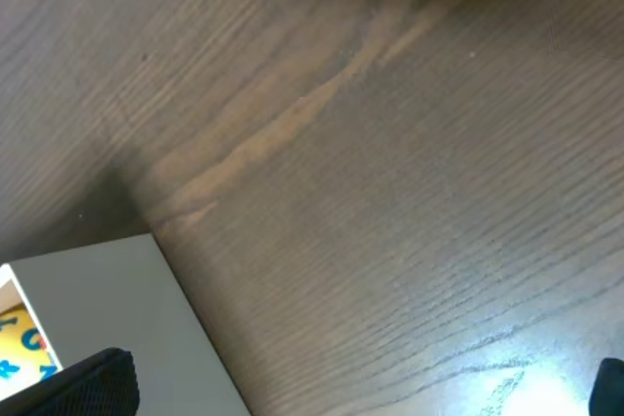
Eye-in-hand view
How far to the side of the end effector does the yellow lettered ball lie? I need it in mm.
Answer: I'd say 214 millimetres to the left.
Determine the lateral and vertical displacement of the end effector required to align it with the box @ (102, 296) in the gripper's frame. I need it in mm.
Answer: It's 152 millimetres to the left and 87 millimetres down.
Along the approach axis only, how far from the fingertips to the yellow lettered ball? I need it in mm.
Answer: 151 millimetres forward.
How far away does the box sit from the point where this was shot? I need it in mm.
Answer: The depth is 281 millimetres.
